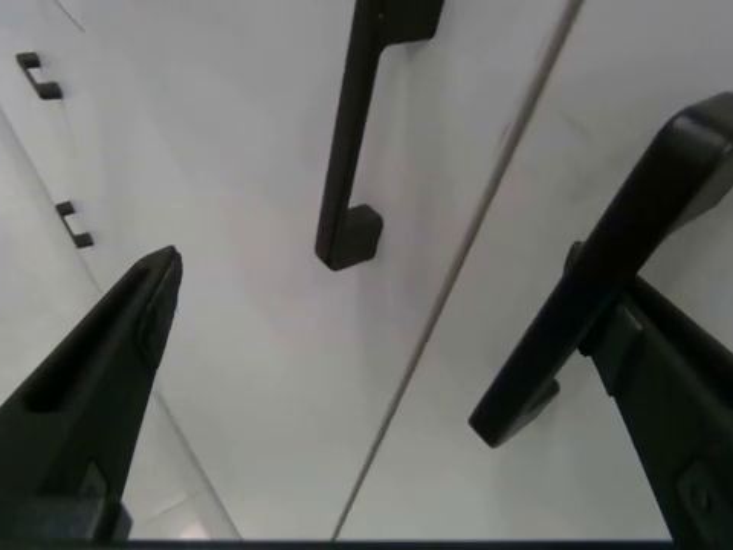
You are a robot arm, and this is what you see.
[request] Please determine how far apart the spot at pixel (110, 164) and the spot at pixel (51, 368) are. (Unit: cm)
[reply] 43.0
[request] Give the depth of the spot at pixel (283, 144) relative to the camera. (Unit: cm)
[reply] 20.4
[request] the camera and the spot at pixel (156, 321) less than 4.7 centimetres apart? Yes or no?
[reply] no
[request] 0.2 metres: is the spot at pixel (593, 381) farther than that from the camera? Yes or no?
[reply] no
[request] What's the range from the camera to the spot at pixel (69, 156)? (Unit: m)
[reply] 0.611
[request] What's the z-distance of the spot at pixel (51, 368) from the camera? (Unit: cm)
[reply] 8.0
